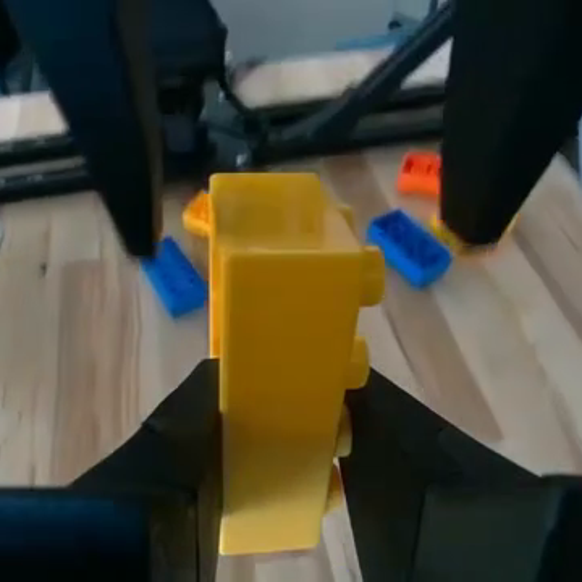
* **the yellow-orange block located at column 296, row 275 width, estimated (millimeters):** 24
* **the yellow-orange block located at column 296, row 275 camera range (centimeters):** 7.1
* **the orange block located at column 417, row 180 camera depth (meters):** 0.463
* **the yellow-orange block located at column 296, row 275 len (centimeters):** 7.1
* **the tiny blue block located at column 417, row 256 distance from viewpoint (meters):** 0.408
